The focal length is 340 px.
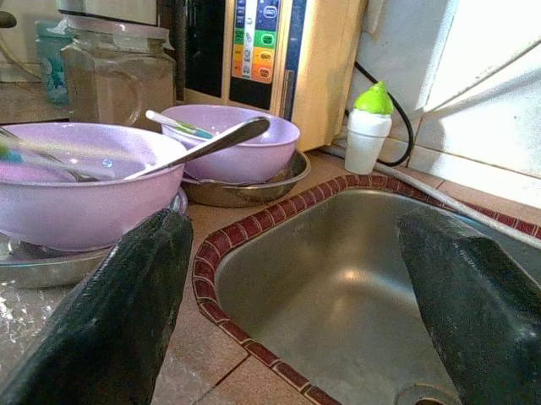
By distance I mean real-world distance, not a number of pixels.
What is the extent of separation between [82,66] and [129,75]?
0.055m

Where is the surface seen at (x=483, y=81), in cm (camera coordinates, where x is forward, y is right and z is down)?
(41.2, 26.1, -14.3)

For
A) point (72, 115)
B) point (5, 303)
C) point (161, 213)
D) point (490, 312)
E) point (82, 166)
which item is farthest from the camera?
point (72, 115)

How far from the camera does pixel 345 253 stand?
447 millimetres

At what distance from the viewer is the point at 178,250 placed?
85mm

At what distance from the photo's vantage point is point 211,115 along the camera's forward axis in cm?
39.1

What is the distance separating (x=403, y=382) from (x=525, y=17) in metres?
0.417

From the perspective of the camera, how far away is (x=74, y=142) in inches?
10.99

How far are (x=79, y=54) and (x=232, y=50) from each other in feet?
0.588

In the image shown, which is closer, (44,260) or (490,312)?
(490,312)

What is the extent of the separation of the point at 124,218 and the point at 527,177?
450mm

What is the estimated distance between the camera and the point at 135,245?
0.071 m

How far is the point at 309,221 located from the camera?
1.230 feet

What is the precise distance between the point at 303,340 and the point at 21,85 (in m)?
0.717

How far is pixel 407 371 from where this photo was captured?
0.357 metres

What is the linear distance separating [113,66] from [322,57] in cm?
24.0

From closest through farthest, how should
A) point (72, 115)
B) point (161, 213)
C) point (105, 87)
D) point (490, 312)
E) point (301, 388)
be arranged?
1. point (490, 312)
2. point (161, 213)
3. point (301, 388)
4. point (105, 87)
5. point (72, 115)

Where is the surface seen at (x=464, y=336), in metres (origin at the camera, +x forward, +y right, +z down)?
(0.070, 0.041, 0.029)

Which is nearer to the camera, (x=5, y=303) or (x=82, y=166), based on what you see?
(x=5, y=303)

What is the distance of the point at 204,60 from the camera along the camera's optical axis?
1.527 feet

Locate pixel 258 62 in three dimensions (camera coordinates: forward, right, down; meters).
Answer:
(0.411, -0.014, -0.166)

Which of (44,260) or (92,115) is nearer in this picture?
(44,260)

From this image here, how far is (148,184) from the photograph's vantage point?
7.92 inches
